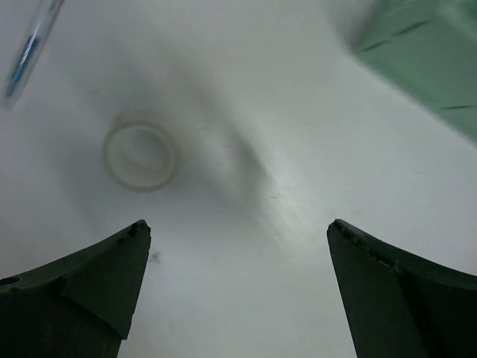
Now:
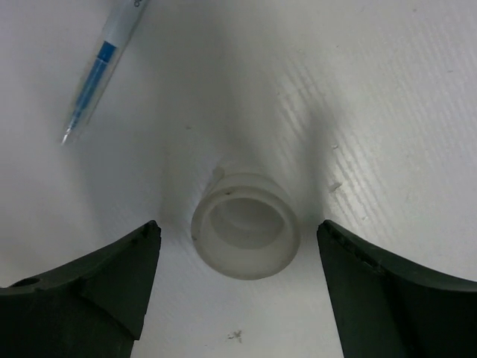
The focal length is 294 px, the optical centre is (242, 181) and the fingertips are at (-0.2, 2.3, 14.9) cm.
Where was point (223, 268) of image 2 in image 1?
[128, 184]
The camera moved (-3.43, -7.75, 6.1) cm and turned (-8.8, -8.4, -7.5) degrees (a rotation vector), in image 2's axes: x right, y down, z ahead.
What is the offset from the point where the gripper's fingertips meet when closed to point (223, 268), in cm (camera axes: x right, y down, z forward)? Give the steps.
Match in image 1: (128, 184)
Lens distortion: small
Corrected for the turn = (128, 184) rotated by (8.8, 8.4, 7.5) degrees = (177, 128)
Disparity in y = 128 - 268 = -140 px
Pixels from centre = 128 - 181 = -53 px
Depth = (focal length × move down - pixels from centre × move ahead) / disparity = (294 × (-7.75) - (-53) × 6.1) / (-140) = (-2278.5 - (-323.3)) / (-140) = -1955.2 / (-140) = 14.0 cm
Right of the camera = (x - centre x) × depth / focal length = (223 - 242) × 14.0 / 294 = -0.9 cm
Down from the camera = (y - centre y) × depth / focal length = (268 - 181) × 14.0 / 294 = 4.1 cm
From the fingertips = (right, down, depth) - fingertips = (-0.9, 4.1, 14.0) - (-0.2, 2.3, 14.9) = (-0.7, 1.8, -0.9) cm
Between the fingers? yes
